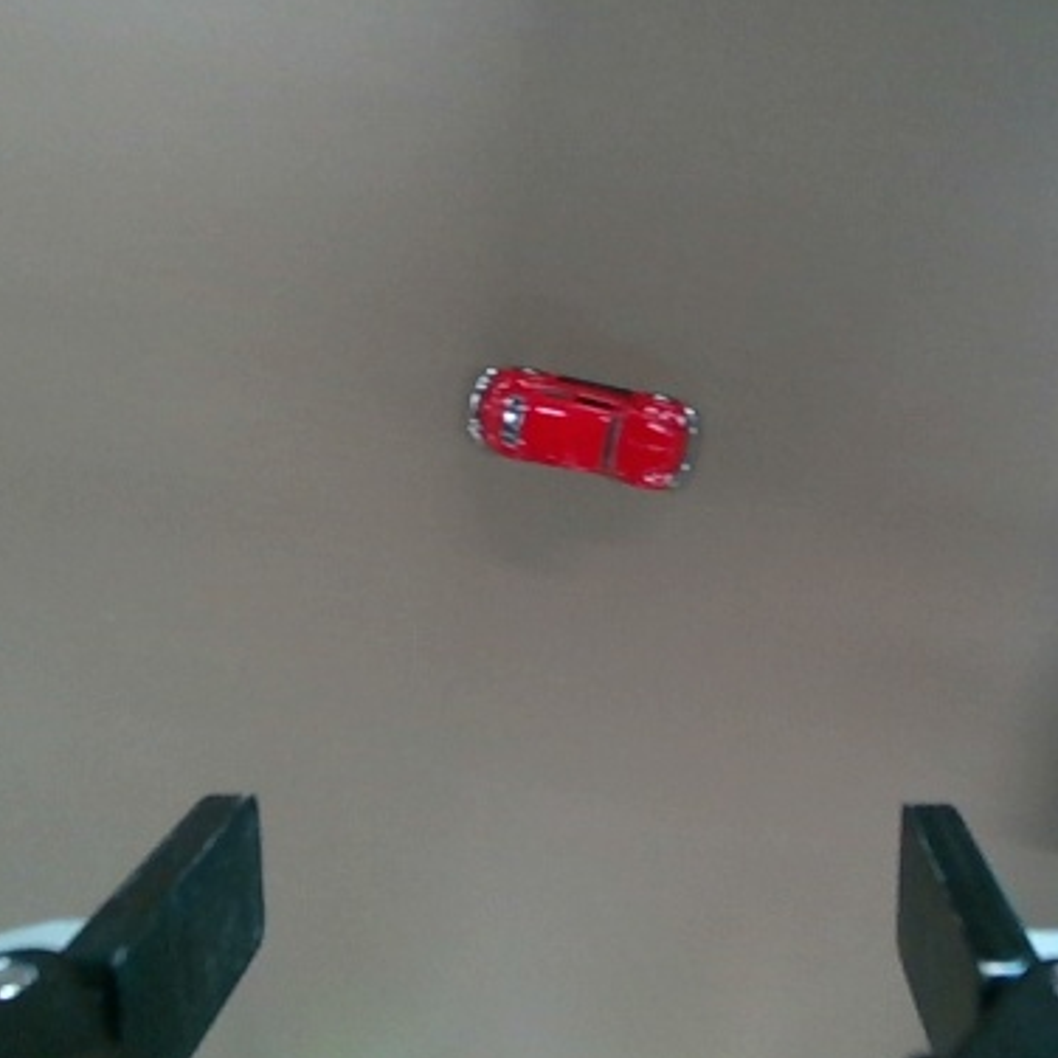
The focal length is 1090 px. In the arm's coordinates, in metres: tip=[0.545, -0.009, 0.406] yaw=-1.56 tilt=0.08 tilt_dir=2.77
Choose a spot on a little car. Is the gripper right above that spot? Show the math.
Little car: pixel (634, 437)
Where the gripper would land: (655, 400)
Gap right in the image: about -0.010 m
Gap up in the image: about -0.013 m
Image right, in the arm's axes = (cos(yaw), sin(yaw)) = (cos(-1.56), sin(-1.56)) = (0.011, -1.000)
Image up, in the arm's axes = (-sin(yaw), cos(yaw)) = (1.000, 0.011)
Move = gap right * image right + gap up * image up = -0.010 * (0.011, -1.000) + (-0.013) * (1.000, 0.011) = (-0.013, 0.010) m
Goal = tip + move = (0.545, -0.009) + (-0.013, 0.010) = (0.532, 0.001) m
Length of the move = sqrt((-0.013)^2 + 0.010^2) = 0.016 m
Lined up (within 0.02 m)? 0.016 < 0.02, so yes
